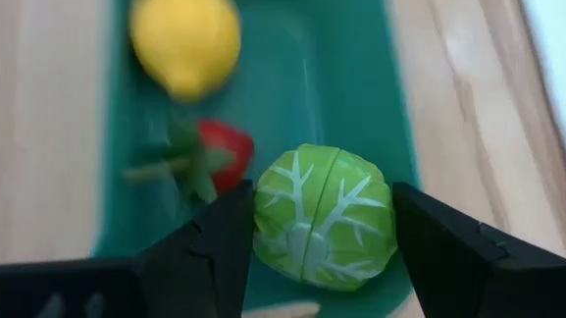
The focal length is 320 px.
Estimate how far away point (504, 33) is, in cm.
23.9
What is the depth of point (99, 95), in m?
0.148
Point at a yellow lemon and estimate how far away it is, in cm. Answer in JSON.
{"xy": [184, 26], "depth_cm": 12.4}
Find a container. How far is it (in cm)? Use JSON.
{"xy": [311, 92], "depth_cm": 17.4}
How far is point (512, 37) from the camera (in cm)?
24.0
